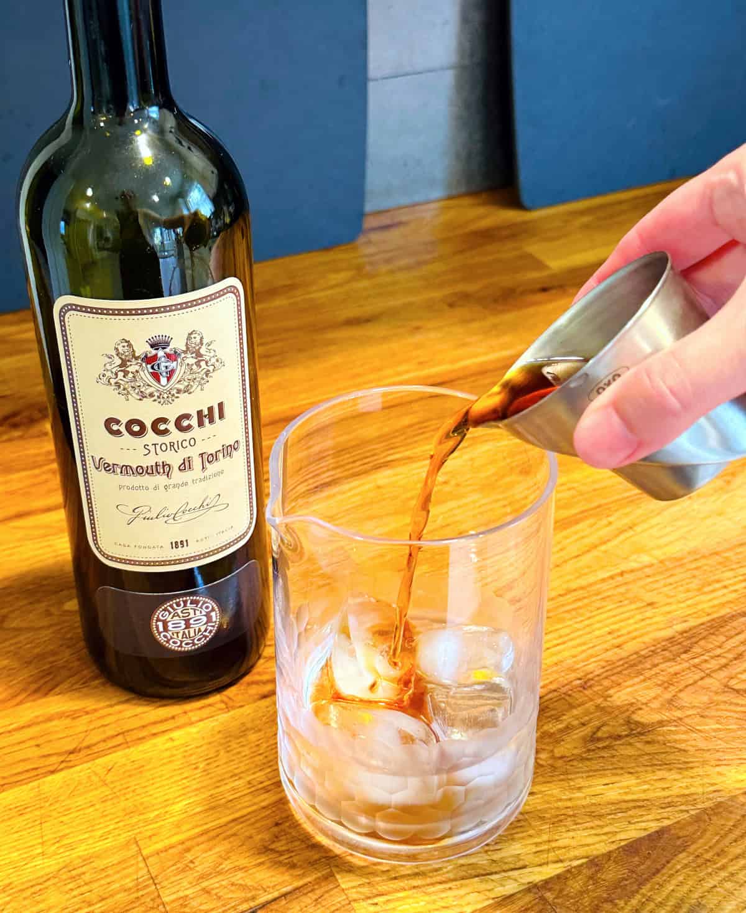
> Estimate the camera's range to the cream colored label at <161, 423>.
61.2 centimeters
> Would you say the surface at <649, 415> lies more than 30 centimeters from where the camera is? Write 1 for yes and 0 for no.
1
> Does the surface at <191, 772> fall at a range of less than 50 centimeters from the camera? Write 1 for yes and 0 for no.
0
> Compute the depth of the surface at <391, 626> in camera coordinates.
65.0 centimeters
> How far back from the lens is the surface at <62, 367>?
61.4 centimeters
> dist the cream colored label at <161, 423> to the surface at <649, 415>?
18.2 centimeters
